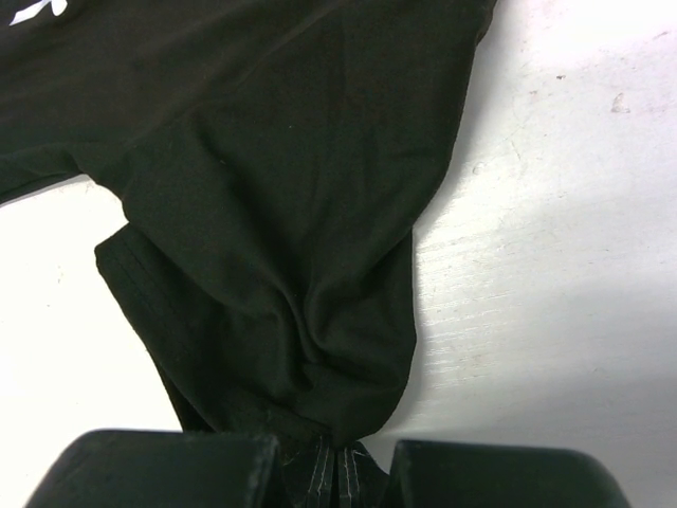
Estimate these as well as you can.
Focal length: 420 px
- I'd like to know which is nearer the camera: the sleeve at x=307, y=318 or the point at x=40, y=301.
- the sleeve at x=307, y=318
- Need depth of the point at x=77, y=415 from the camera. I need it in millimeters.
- 184 mm
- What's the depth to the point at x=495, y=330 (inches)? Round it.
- 5 in
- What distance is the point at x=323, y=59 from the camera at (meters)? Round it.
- 0.14 m
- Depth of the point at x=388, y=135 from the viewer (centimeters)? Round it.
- 13 cm
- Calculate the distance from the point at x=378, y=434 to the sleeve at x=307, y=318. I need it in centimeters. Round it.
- 4 cm
